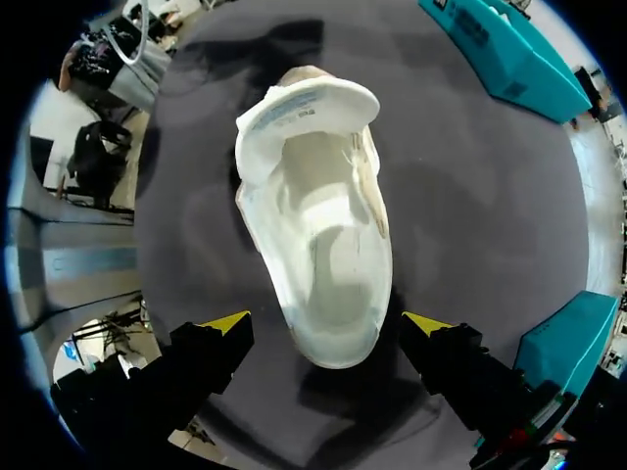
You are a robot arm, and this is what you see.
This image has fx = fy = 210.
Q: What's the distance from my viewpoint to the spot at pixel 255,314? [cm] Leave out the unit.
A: 22.9
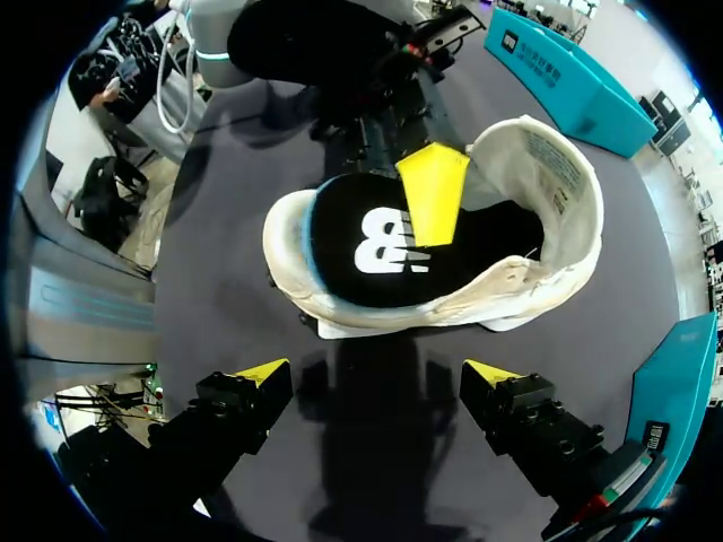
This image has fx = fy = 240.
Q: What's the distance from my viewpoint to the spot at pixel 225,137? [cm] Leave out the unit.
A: 26.0
